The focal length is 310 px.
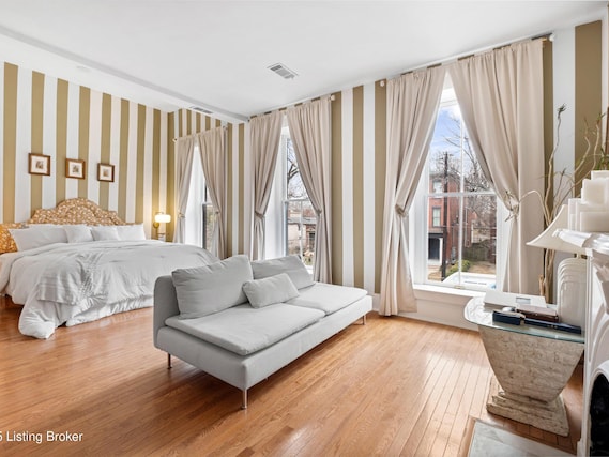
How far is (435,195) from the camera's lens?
3691mm

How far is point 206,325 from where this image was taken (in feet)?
7.08

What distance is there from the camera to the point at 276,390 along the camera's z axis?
6.95 ft

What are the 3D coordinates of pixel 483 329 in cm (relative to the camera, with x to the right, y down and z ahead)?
(107, 60, 183)

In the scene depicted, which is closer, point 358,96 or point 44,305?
point 44,305

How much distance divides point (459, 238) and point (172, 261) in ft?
12.2

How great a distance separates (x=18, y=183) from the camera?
4.75 metres

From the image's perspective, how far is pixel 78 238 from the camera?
4.83 meters

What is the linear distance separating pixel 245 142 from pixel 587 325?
16.5ft

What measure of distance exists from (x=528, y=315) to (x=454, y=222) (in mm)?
1968

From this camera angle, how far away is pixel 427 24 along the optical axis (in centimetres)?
278

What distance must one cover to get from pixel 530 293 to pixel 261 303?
2.51 meters

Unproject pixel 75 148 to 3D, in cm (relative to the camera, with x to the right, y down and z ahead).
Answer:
(-399, -140, 537)

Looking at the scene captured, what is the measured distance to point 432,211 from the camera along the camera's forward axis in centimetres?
372

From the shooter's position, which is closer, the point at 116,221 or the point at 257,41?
the point at 257,41

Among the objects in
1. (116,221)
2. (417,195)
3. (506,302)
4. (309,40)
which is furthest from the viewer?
(116,221)

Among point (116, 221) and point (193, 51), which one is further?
point (116, 221)

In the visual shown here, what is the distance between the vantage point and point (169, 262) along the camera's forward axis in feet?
13.9

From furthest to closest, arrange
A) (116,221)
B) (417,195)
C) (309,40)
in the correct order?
(116,221)
(417,195)
(309,40)

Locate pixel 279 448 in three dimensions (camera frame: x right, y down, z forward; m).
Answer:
(-0.13, 1.14, 1.58)

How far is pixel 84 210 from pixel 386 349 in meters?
5.53

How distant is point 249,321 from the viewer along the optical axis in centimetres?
226

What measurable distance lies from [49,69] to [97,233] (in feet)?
8.37
